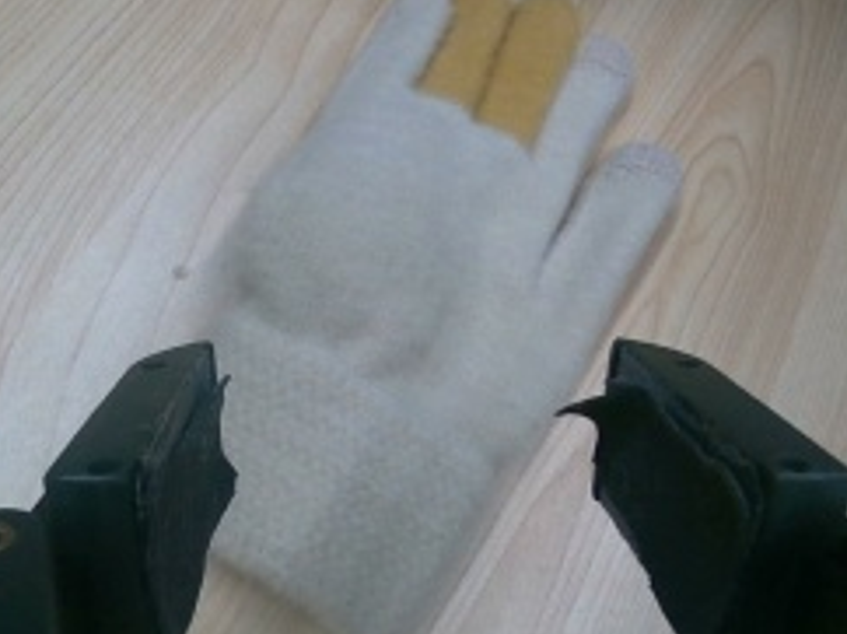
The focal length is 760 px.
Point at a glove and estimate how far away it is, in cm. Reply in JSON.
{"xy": [425, 260], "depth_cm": 18.8}
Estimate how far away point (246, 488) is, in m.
0.164
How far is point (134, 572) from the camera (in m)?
0.077
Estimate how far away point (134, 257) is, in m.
0.197
